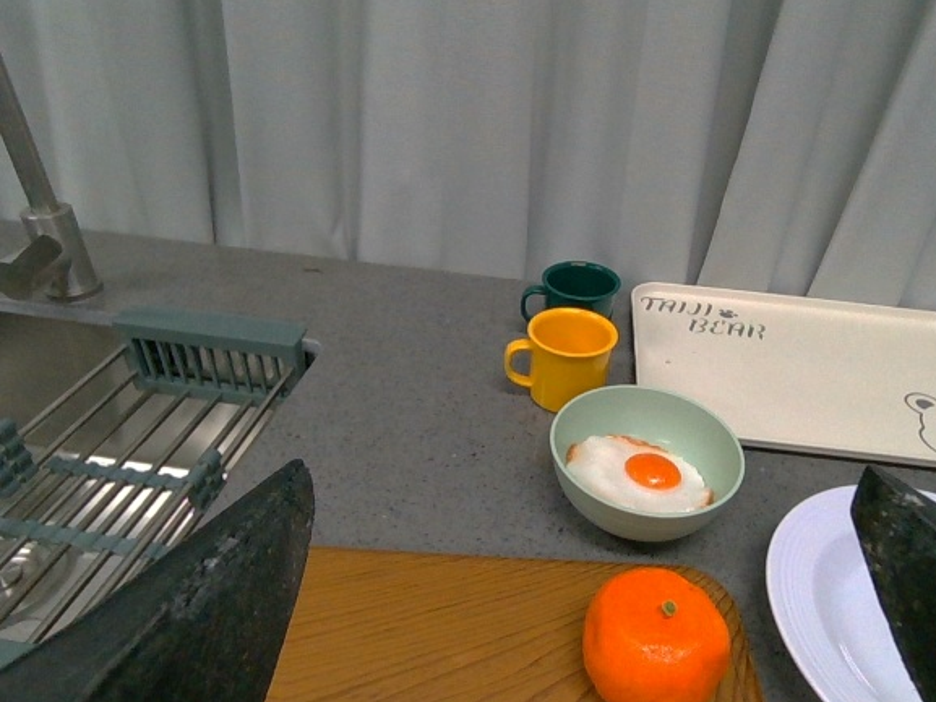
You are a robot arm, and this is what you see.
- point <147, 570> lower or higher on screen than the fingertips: lower
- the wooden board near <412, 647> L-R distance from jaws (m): left: 0.069
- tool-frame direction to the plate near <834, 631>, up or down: down
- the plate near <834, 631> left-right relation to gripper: right
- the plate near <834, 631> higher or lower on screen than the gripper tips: lower
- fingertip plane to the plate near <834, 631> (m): 0.171
